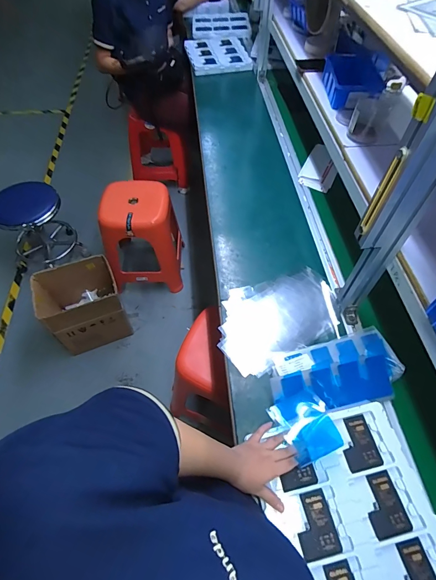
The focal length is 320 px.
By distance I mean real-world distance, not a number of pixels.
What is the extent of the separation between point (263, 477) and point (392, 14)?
33.00 inches

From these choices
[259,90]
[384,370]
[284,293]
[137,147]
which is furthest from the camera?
[137,147]

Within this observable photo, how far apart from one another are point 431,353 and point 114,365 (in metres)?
1.238

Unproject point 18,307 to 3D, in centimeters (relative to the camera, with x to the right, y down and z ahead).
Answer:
(-97.6, 8.5, 156.5)

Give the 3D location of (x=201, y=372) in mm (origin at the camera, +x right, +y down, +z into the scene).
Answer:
(-50, 252, 974)

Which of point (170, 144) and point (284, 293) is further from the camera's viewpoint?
point (170, 144)

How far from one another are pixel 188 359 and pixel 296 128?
1023 millimetres

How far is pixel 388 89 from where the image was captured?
889mm

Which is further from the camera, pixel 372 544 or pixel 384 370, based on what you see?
pixel 384 370

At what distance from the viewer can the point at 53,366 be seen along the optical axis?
133.4 cm

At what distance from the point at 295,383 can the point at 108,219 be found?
3.368 feet

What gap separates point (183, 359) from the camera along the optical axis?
99.8 cm

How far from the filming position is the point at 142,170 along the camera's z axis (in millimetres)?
1912

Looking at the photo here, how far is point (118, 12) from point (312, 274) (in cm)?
140.5

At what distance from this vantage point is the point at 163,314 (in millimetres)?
1575

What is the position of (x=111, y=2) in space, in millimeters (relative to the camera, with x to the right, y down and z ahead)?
(-439, -1186, 1317)

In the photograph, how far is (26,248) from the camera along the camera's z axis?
172.6 cm

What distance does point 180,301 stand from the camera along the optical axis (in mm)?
1598

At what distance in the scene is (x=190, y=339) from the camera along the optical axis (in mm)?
1047

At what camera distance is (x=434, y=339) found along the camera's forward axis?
1.734 ft

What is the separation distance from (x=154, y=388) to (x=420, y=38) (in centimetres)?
134.4

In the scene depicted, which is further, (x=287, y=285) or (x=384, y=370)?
(x=287, y=285)

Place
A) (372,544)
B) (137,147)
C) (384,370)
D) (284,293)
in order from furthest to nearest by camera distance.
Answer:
1. (137,147)
2. (284,293)
3. (384,370)
4. (372,544)
